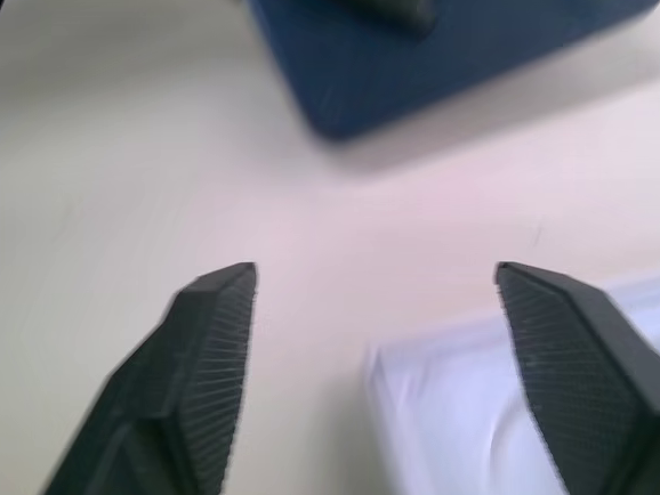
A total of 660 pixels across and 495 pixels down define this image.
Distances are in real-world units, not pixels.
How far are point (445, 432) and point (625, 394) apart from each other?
0.242 ft

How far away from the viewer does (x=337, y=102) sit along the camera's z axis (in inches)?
6.50

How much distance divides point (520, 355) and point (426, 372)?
46 mm

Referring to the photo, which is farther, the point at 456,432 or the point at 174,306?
the point at 456,432

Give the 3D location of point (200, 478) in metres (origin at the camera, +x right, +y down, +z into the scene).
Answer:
(-0.019, 0.033, 0.064)

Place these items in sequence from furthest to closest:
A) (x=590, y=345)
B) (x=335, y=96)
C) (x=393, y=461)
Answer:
(x=335, y=96) > (x=393, y=461) > (x=590, y=345)

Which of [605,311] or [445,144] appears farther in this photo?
[445,144]

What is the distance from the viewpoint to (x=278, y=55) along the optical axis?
166mm

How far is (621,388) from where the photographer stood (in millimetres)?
59

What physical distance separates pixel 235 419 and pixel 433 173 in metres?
0.122

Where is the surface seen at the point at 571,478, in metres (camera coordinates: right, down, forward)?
(0.038, 0.037, 0.070)

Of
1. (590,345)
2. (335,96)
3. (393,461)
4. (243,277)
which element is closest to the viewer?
(590,345)

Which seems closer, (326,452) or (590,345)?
(590,345)

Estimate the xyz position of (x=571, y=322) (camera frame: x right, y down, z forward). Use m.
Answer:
(0.038, 0.012, 0.070)

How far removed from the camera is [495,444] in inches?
4.85

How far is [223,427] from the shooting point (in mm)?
73

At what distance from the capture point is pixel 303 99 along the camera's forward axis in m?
0.164

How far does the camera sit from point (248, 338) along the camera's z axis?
0.093m

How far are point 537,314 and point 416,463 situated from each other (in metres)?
0.063

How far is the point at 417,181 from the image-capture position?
17.0cm

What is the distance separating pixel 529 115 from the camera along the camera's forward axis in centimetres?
18.2
